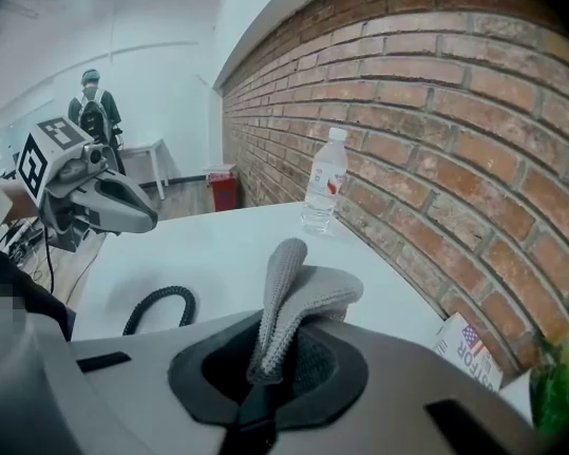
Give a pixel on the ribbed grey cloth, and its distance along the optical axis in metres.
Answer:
(291, 300), 0.092 metres

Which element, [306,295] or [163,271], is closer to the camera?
[306,295]

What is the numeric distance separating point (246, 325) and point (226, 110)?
228.7cm

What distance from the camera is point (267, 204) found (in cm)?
91.4

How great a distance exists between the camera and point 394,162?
0.928 feet

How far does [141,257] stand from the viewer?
239 mm

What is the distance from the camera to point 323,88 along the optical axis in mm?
388

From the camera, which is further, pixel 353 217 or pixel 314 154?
pixel 314 154

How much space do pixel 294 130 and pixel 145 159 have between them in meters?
2.572

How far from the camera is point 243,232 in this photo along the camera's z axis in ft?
1.137

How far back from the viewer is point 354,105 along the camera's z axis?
32.5 cm

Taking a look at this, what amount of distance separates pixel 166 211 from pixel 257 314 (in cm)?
213.5

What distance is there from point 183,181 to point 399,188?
9.477 ft

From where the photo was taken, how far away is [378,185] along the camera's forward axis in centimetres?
32.6

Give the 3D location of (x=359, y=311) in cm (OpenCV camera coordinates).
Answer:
(12.3, 13.5, 22.9)

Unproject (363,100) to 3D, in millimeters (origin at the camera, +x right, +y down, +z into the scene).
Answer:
(190, -295, 300)

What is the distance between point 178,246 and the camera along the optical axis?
0.280 meters

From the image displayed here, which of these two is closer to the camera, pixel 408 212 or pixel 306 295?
pixel 306 295
